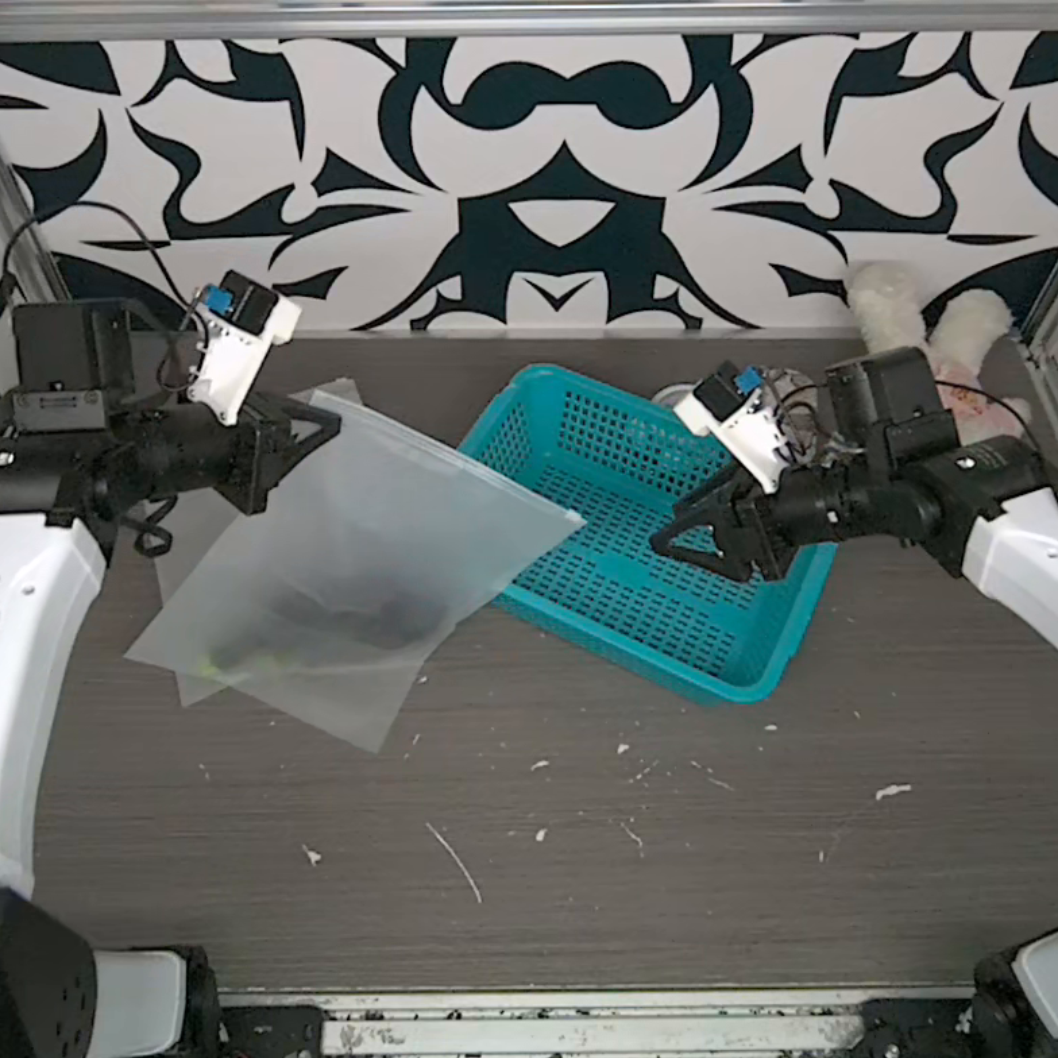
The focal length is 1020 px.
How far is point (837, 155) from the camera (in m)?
1.09
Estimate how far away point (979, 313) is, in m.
1.14
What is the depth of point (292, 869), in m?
0.85
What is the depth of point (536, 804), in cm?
87.8
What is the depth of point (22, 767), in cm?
45.4
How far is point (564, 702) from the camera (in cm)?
93.2
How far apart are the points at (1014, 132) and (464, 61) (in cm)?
57.6
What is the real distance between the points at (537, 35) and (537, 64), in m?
0.03
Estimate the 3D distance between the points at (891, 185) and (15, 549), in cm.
96.2
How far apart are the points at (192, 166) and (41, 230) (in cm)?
19.7
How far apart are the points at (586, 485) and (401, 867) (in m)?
0.42
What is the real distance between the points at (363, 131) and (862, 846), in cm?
82.0
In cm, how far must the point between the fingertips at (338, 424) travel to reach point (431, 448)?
7.5
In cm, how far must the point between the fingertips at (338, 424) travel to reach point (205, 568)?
18.2
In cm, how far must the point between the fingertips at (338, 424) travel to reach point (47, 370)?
21.8
